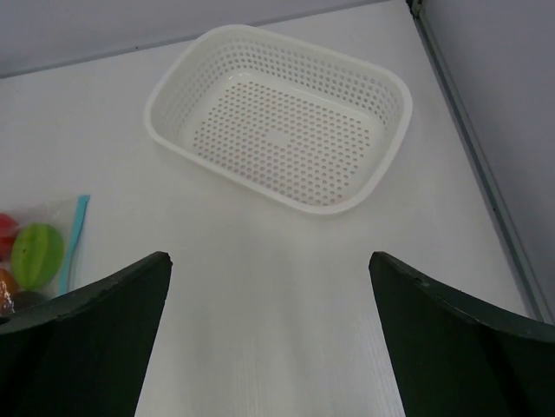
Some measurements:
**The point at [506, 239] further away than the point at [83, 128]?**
no

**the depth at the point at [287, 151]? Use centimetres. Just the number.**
52.9

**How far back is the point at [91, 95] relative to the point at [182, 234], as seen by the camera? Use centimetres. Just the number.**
13.6

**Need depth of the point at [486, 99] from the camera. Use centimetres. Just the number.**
48.7

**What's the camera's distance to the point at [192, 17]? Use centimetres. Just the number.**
64.5

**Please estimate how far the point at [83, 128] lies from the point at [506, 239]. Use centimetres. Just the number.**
69.9

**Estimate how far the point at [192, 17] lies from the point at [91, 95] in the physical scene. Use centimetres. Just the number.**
24.3

